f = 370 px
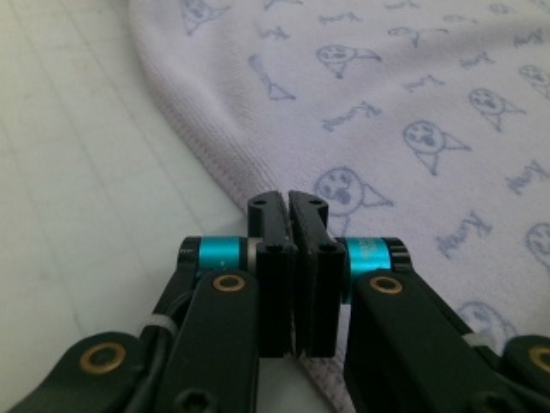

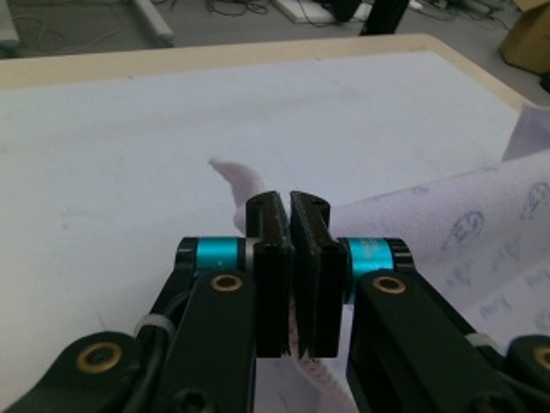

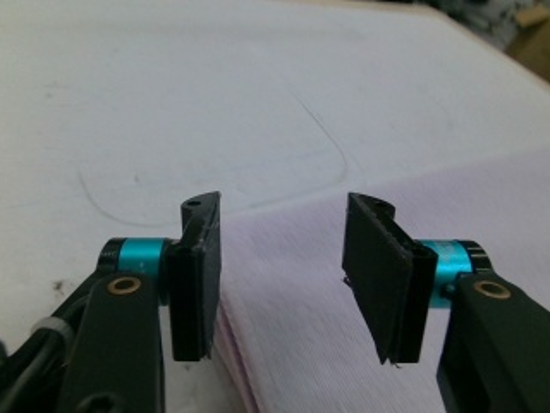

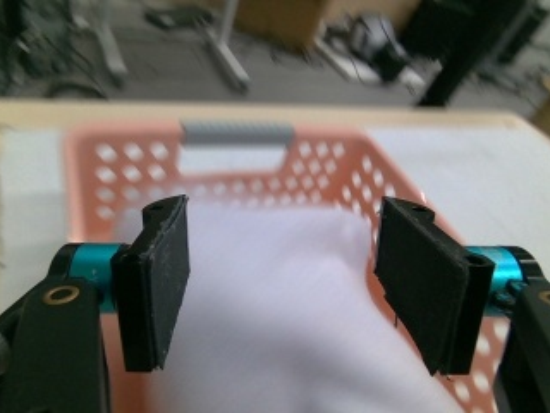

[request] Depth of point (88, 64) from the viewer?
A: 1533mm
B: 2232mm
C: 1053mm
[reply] A: 1533mm
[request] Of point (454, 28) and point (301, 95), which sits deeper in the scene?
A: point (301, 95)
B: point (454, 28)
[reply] B: point (454, 28)
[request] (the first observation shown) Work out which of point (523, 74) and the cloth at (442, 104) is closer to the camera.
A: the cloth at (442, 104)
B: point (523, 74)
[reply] A: the cloth at (442, 104)
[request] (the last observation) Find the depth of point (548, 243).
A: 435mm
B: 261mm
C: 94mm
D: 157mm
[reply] A: 435mm
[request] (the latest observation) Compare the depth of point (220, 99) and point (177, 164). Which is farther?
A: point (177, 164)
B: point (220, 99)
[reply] B: point (220, 99)
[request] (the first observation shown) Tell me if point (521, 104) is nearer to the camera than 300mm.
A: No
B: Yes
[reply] B: Yes
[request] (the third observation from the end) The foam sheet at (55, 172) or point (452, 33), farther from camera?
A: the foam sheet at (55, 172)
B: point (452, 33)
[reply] B: point (452, 33)
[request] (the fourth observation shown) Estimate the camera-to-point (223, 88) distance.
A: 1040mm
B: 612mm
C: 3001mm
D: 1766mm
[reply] D: 1766mm
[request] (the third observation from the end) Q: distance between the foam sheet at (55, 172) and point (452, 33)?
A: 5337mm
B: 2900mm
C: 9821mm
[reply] B: 2900mm
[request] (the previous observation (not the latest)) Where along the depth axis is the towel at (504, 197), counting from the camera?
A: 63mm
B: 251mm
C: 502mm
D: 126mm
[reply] B: 251mm
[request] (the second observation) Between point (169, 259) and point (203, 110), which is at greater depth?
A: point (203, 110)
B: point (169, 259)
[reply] A: point (203, 110)
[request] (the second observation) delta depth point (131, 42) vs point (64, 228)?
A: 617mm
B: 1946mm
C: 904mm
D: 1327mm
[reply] D: 1327mm
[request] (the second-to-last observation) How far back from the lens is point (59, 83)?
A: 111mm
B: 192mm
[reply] B: 192mm
